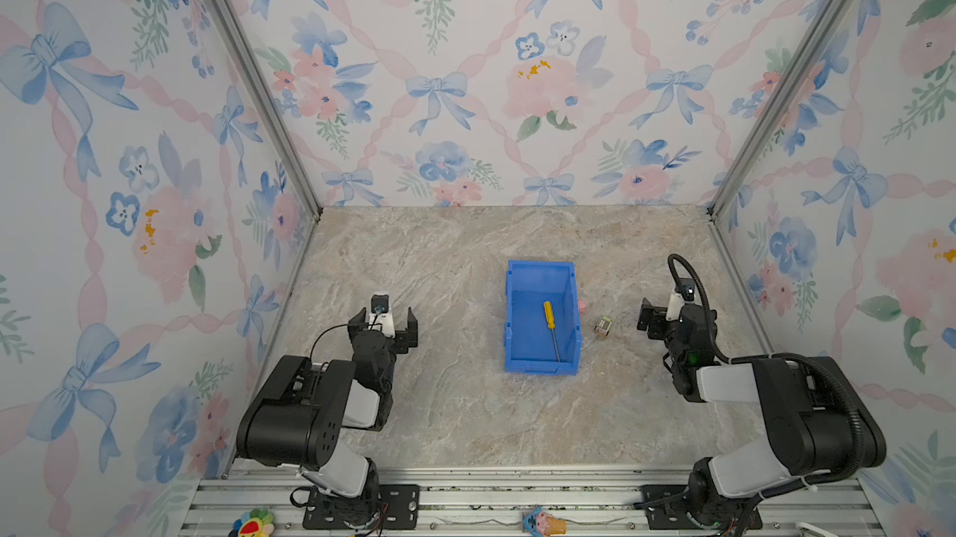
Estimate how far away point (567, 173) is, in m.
1.167
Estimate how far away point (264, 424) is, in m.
0.459
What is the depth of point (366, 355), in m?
0.700
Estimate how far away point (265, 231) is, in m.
1.017
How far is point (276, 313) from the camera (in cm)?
107.3
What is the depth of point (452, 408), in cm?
87.4
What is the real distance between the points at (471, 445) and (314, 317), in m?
0.482
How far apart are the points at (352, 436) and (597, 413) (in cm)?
49.9
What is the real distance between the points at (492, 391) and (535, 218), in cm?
51.9
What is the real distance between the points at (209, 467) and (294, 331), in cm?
30.2
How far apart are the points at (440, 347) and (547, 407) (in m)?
0.268
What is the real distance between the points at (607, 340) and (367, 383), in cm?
53.8
